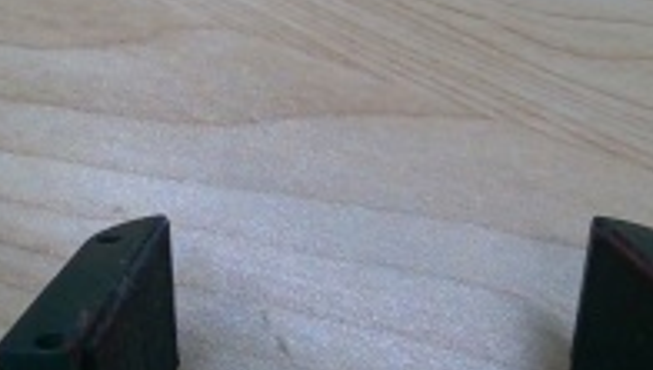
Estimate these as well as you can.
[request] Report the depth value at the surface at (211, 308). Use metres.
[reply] ~0.113 metres
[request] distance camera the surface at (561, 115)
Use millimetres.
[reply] ~134 millimetres
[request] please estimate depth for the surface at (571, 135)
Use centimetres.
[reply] ~13.2 centimetres
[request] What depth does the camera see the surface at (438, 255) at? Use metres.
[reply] ~0.119 metres
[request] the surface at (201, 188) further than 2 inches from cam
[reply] yep
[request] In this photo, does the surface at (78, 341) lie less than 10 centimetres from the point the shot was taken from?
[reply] yep
